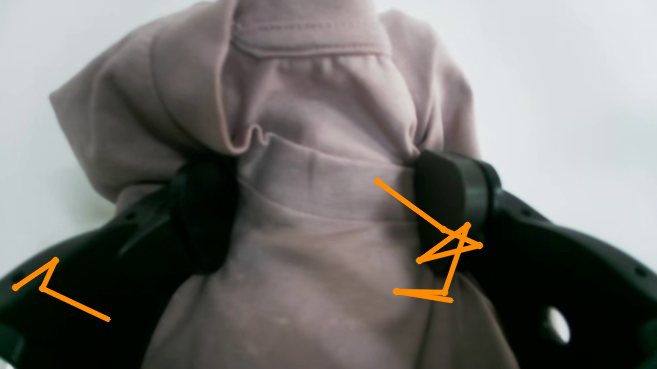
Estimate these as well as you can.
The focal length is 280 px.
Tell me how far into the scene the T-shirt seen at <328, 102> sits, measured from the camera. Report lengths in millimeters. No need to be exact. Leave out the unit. 85
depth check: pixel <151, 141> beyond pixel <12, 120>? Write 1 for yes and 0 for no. 0
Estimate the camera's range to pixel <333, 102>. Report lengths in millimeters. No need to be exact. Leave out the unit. 85
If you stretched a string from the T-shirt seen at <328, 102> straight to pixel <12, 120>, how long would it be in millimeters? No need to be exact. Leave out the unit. 186
